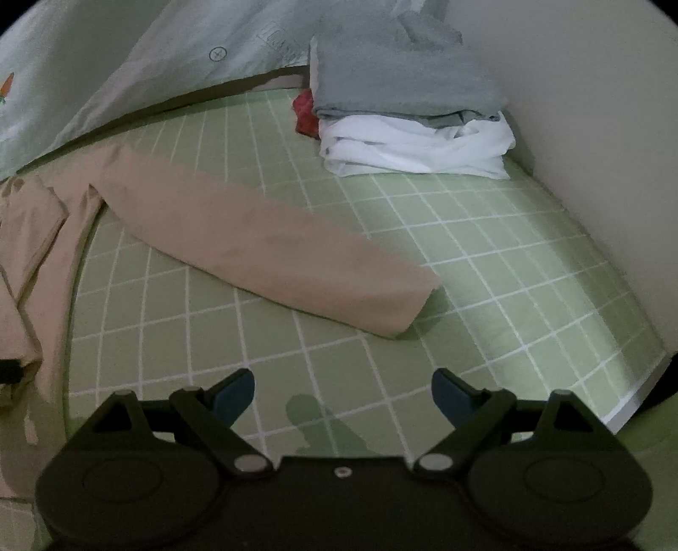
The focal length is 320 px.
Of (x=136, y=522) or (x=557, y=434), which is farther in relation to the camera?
(x=557, y=434)

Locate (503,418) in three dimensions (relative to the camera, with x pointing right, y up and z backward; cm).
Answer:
(4.1, -3.3, -7.1)

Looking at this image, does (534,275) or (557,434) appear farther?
(534,275)

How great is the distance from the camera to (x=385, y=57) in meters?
0.295

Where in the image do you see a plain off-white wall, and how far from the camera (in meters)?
[572,85], 0.251 meters

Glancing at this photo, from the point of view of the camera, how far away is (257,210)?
27.7cm

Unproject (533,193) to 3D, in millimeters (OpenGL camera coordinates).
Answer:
(247, 131, -348)

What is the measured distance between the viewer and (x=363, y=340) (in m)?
0.202

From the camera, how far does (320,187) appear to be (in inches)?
12.01

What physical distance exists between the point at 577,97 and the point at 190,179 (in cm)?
48.0

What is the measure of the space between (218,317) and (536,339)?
23.7cm

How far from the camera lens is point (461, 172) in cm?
34.0

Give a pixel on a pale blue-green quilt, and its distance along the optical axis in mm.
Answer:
[127,76], 336 mm

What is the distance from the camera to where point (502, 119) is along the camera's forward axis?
32.3 cm

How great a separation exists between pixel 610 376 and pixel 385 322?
0.681 ft

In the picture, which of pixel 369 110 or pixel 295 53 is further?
pixel 295 53

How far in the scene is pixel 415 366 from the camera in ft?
0.632

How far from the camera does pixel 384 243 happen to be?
26.1cm
